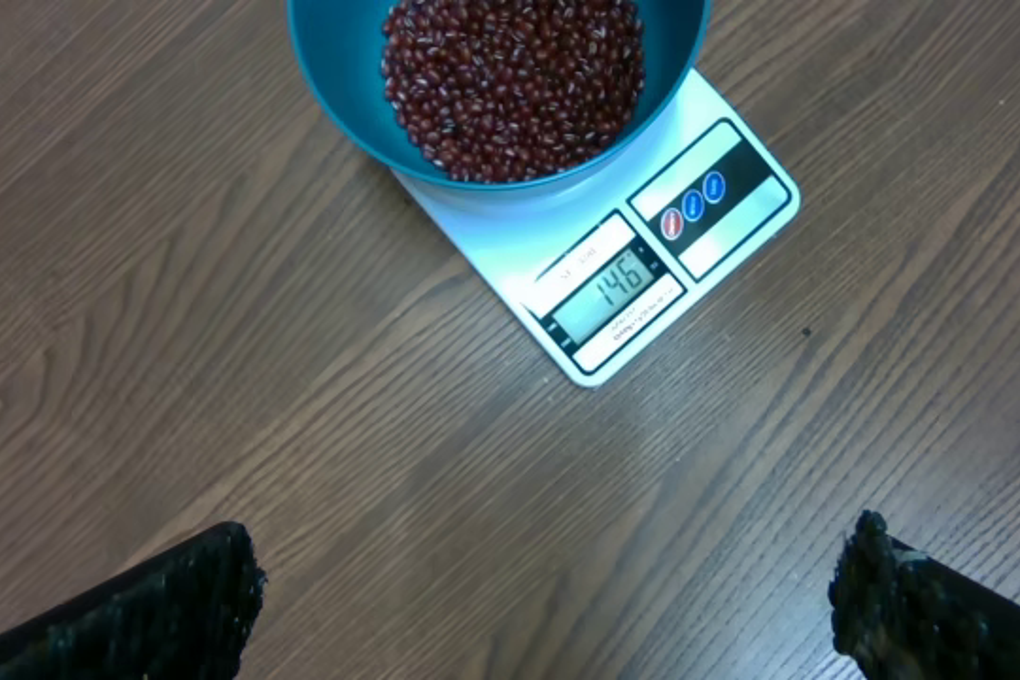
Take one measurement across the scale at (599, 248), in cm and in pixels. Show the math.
Physical size ~ 15.3 cm
Edge pixels: (491, 287), (717, 93)
Apparent size = sqrt((717 - 491)**2 + (287 - 93)**2) = 298 px
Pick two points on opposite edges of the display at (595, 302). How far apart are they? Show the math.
Physical size ~ 5.3 cm
Edge pixels: (563, 330), (642, 263)
Apparent size = sqrt((642 - 563)**2 + (330 - 263)**2) = 104 px
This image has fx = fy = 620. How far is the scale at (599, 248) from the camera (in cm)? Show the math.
Depth = focal length * physical size / apparent size = 620 * 15.3 / 298 = 31.8 cm
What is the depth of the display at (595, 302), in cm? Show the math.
Depth = focal length * physical size / apparent size = 620 * 5.3 / 104 = 31.6 cm
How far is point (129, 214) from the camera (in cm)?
34.9
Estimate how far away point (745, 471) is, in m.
0.32
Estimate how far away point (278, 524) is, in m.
0.33
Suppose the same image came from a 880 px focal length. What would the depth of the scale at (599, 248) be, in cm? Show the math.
Depth = focal length * physical size / apparent size = 880 * 15.3 / 298 = 45.2 cm
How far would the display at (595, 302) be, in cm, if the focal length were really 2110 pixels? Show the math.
Depth = focal length * physical size / apparent size = 2110 * 5.3 / 104 = 107.5 cm
